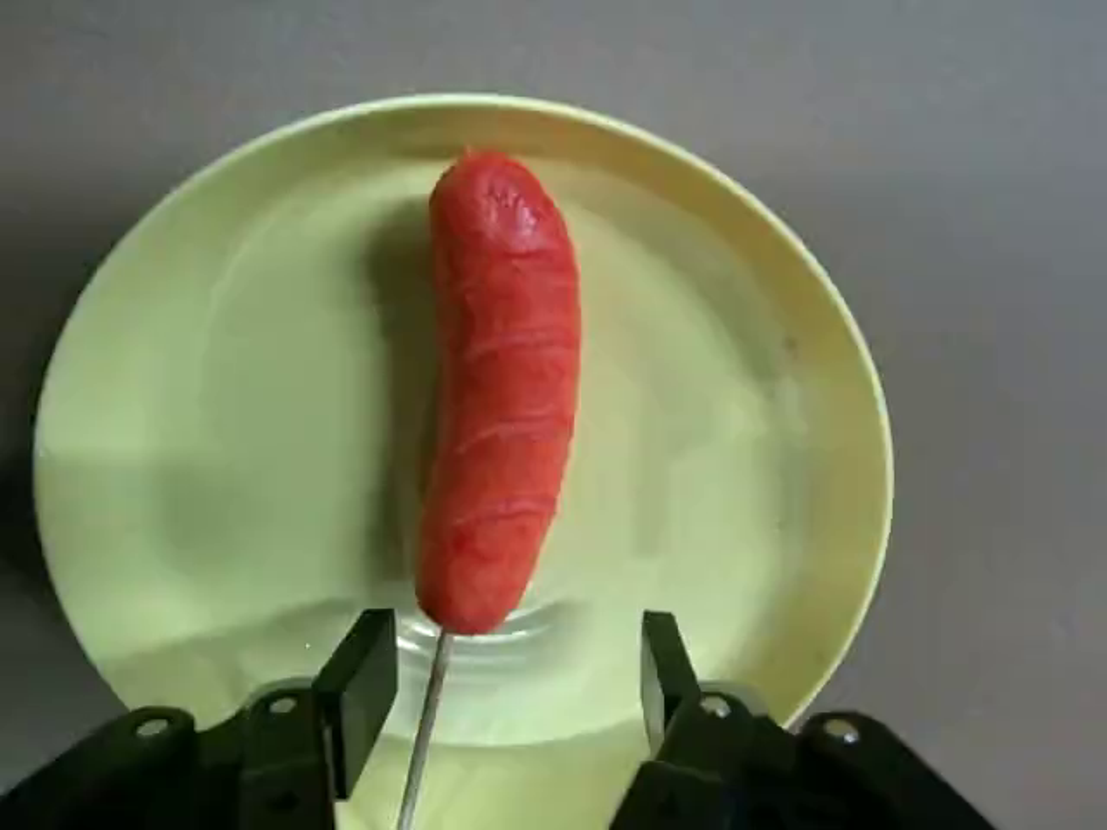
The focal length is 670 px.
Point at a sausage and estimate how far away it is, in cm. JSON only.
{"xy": [505, 260], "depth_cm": 12.1}
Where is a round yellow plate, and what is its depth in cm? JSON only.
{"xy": [236, 410], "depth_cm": 14.8}
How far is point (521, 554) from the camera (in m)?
0.137
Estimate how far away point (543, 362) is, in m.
0.126
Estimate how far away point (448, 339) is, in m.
0.129
